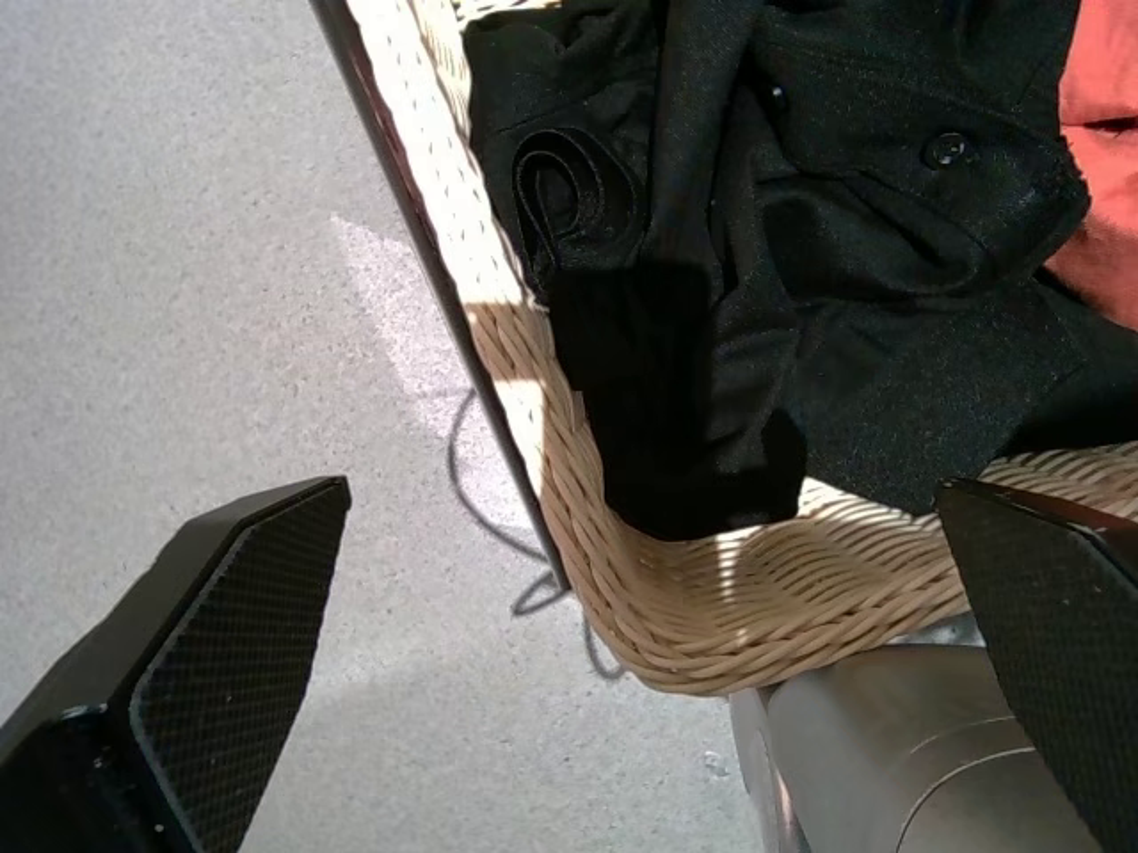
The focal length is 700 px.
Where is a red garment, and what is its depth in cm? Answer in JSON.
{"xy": [1096, 265], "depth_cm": 23.6}
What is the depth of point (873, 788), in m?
0.192
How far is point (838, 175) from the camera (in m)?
0.192
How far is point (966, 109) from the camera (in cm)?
17.6
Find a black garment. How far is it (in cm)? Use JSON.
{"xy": [785, 214], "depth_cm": 20.0}
